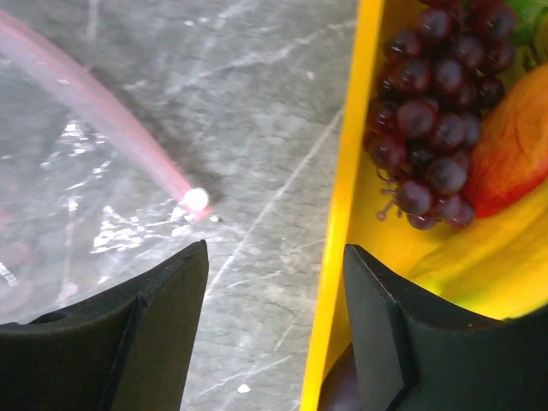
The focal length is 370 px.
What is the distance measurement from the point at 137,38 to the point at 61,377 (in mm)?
268

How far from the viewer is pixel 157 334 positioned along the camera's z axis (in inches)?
3.77

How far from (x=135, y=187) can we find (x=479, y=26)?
25.9 centimetres

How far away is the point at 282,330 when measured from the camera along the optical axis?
0.319m

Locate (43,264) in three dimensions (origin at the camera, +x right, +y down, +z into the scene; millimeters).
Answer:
(-197, 50, 324)

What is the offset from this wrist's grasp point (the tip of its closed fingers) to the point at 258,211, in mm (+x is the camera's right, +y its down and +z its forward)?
(-13, -14, 145)

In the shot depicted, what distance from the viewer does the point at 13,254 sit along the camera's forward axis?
0.325 m

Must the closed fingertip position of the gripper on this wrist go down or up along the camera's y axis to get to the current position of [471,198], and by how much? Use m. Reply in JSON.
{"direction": "up", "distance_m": 0.022}

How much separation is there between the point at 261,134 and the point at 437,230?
0.153 m

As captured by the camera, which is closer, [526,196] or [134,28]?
[526,196]

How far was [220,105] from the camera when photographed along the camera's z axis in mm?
277

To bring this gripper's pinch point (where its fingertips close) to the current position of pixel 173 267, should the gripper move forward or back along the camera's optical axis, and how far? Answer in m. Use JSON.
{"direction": "back", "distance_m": 0.035}

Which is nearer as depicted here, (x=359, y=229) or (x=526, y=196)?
(x=526, y=196)

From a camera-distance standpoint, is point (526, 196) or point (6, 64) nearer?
point (526, 196)

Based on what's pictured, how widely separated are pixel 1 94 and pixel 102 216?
4.64 inches

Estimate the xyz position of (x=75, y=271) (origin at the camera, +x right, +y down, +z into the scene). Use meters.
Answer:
(-0.169, 0.056, 0.323)

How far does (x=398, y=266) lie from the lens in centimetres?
28.9

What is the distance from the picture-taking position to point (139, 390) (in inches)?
3.31

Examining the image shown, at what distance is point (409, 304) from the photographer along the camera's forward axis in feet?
0.269

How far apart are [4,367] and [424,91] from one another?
20.9cm

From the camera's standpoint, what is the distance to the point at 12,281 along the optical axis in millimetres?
331

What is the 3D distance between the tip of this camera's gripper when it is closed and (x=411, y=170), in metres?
0.108

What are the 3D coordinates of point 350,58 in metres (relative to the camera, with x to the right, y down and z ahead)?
(0.055, -0.104, 0.260)

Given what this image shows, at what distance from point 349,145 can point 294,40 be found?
3.89 inches

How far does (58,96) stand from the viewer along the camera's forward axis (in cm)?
27.2

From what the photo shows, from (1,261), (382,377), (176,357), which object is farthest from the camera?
(1,261)

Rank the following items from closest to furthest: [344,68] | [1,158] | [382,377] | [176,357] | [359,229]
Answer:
[382,377]
[176,357]
[344,68]
[359,229]
[1,158]
